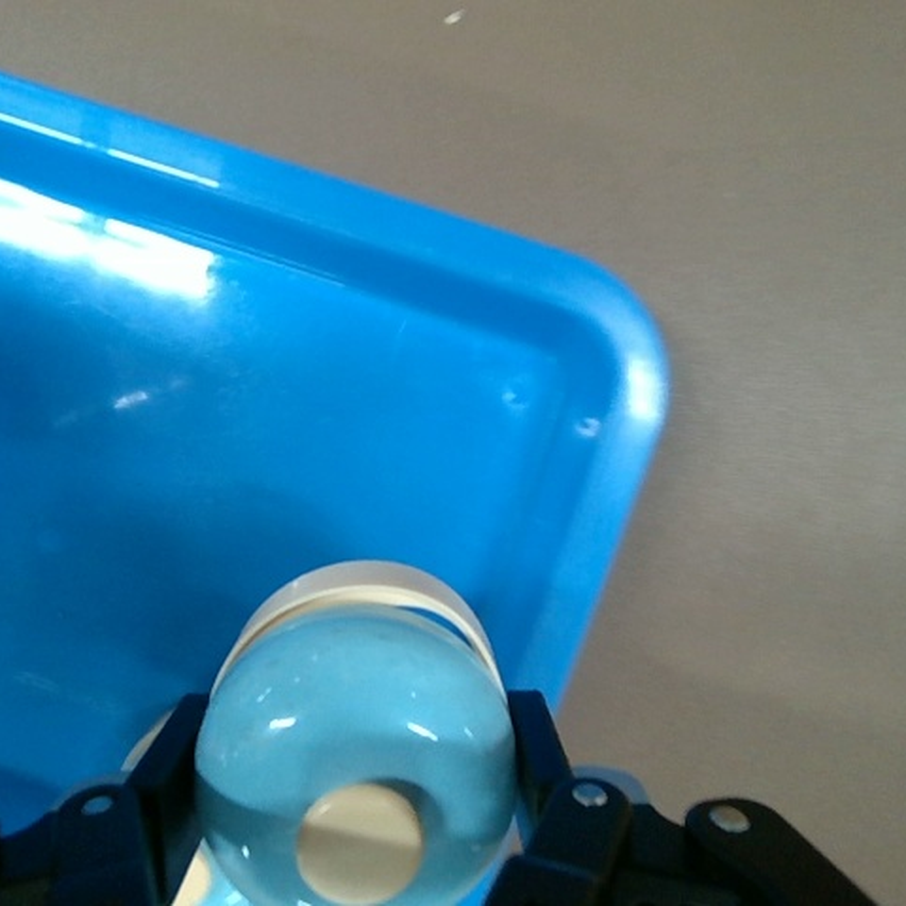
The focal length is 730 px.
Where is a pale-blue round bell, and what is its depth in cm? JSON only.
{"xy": [353, 746], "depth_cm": 11.3}
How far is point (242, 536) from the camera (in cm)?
23.4
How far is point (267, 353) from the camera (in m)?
0.228
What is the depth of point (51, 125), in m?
0.193
